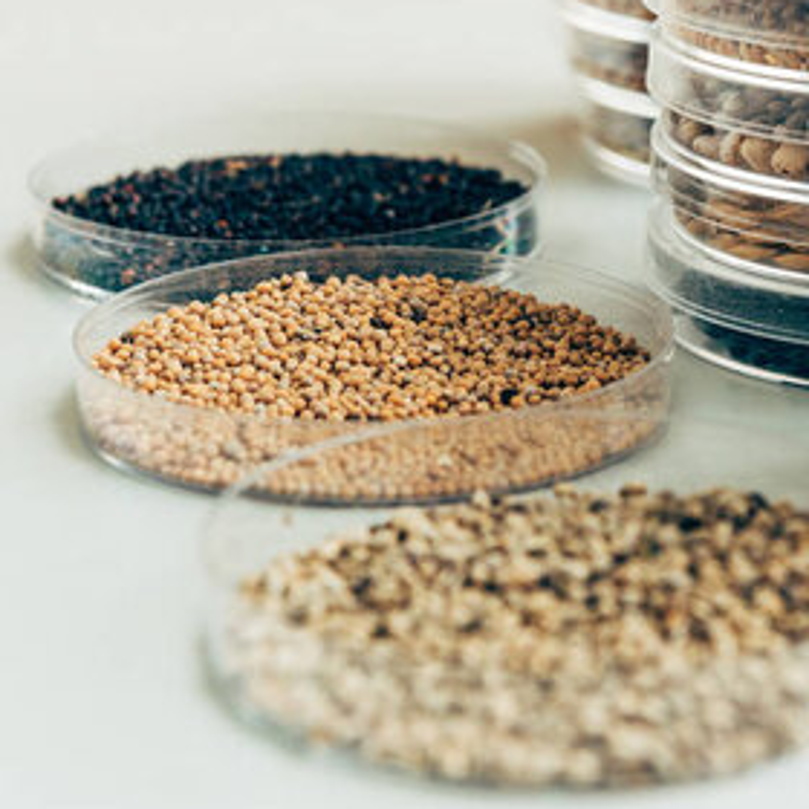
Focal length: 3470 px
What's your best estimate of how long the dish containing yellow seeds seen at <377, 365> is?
Somewhere around 89 mm.
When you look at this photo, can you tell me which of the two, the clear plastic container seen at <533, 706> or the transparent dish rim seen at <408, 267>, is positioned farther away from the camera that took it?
That's the transparent dish rim.
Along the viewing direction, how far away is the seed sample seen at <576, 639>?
About 437 mm.
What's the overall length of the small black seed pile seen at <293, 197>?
close to 81 mm
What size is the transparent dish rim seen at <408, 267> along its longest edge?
It's 97 mm long.
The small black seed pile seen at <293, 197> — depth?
I'd estimate 601 mm.
